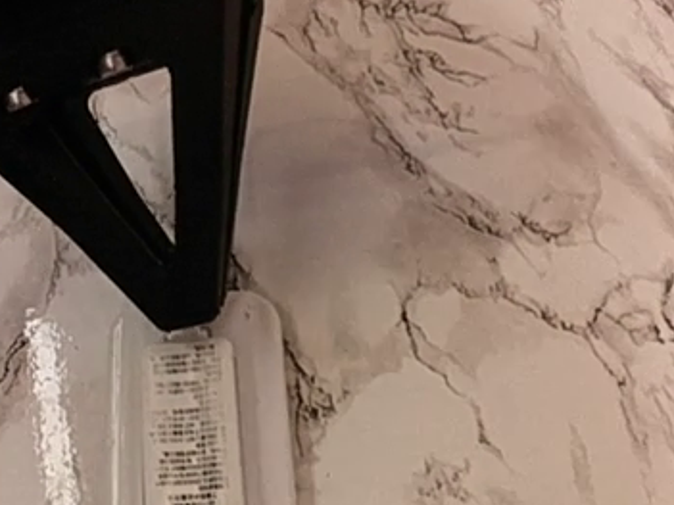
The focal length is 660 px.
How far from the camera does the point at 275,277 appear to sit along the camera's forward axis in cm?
20.7

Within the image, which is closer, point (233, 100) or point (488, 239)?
point (233, 100)

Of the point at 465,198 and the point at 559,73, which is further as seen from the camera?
the point at 559,73

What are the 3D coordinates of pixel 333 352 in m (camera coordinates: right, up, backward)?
(-0.001, -0.029, -0.193)

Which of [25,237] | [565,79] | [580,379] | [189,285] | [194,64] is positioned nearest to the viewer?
[194,64]

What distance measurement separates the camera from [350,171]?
23.1cm

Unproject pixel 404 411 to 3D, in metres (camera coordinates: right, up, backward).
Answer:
(0.020, -0.045, -0.184)

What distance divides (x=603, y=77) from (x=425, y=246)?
12.7 centimetres

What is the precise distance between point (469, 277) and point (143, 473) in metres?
0.117

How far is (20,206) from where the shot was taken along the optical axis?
21.9 centimetres

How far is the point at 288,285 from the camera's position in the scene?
0.205m

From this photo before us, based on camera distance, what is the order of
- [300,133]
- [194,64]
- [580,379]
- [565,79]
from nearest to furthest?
[194,64], [580,379], [300,133], [565,79]

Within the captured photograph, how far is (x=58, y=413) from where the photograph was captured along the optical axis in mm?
178

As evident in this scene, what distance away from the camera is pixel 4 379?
18.3cm

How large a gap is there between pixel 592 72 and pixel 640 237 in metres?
0.087

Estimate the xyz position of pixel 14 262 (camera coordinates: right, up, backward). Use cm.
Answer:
(-10.9, -0.2, -20.6)

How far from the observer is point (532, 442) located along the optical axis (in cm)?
18.0

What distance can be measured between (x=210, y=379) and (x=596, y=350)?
120 mm

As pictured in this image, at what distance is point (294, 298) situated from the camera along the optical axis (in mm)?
203

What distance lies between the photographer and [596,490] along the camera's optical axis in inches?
6.79

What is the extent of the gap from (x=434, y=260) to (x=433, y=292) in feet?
0.040

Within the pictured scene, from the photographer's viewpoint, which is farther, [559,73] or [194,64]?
[559,73]

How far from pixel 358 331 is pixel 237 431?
0.185 ft
